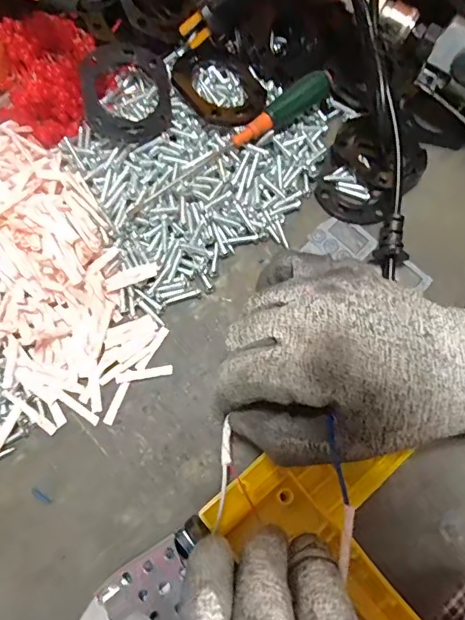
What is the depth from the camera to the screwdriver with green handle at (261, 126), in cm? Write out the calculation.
Edge pixels: (131, 217), (320, 71)
Actual size across the view ≈ 14.1 cm
Size in pixels = √((320 - 131)² + (217 - 71)²) = 239 px
Focal length ≈ 480 px
Distance = focal length · actual size / size in pixels = 480 · 14.1 / 239 = 28.3 cm
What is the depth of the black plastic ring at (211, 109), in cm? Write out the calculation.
Edge pixels: (186, 51), (251, 121)
Actual size across the view ≈ 5.8 cm
Size in pixels = √((251 - 186)² + (121 - 51)²) = 96 px
Distance = focal length · actual size / size in pixels = 480 · 5.8 / 96 = 29.0 cm
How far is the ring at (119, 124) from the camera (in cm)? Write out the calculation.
Edge pixels: (126, 43), (126, 144)
Actual size across the view ≈ 5.8 cm
Size in pixels = 144 - 43 = 101 px
Distance = focal length · actual size / size in pixels = 480 · 5.8 / 101 = 27.6 cm
